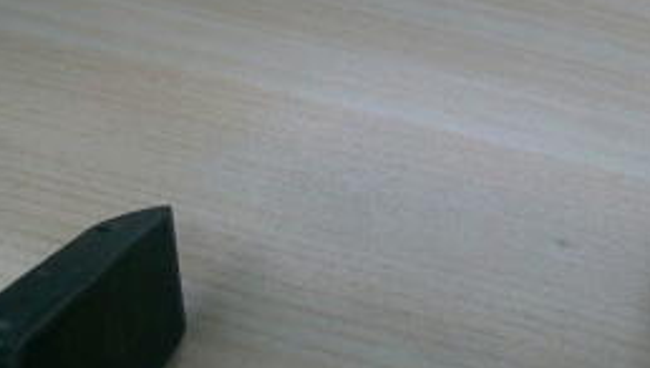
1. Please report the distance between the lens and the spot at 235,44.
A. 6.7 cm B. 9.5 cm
A.
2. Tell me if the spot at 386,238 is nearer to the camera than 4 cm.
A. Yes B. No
B.
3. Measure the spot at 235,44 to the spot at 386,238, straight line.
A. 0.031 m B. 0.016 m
A.
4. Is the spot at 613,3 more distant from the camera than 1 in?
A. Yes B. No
A.
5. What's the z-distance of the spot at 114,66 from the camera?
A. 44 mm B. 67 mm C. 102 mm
B.
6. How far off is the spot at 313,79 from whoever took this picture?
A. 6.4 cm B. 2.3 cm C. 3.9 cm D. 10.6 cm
A.
